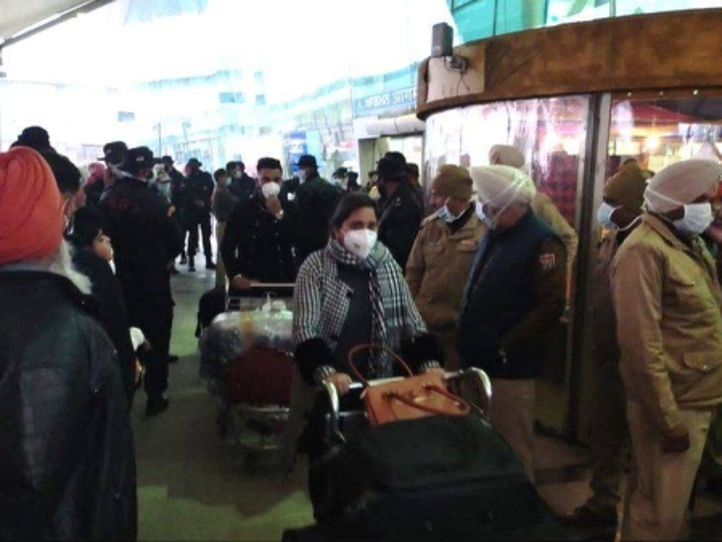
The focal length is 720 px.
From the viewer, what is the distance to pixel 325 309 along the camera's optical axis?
3.26 metres

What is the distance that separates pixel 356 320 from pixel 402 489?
1.46 meters

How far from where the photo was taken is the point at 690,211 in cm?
312

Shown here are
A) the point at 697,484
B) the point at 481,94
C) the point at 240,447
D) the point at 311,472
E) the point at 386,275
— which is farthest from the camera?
the point at 481,94

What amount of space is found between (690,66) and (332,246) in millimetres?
3062

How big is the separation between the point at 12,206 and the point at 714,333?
9.06 ft

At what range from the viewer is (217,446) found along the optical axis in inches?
202

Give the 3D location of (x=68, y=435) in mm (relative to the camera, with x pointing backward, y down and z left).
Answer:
(-1660, 381, 680)

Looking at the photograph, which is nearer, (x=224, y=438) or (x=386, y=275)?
(x=386, y=275)

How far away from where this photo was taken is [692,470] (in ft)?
10.2

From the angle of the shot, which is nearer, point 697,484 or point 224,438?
point 697,484

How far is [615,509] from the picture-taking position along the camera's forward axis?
4055mm

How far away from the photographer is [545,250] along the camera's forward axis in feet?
11.6

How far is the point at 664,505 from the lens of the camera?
9.95ft

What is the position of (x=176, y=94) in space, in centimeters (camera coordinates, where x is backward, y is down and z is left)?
(-2440, -604, 631)

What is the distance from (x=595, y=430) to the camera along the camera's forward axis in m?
4.21

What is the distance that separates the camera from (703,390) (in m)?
3.07

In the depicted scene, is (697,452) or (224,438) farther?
(224,438)

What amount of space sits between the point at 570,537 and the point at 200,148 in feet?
81.3

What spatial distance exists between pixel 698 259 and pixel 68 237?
9.65 feet

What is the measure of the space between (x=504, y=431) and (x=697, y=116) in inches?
123

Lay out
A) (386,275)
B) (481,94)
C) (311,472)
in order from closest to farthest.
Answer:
(311,472) < (386,275) < (481,94)

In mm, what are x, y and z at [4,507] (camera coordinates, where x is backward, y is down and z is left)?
(-1595, 528, 798)
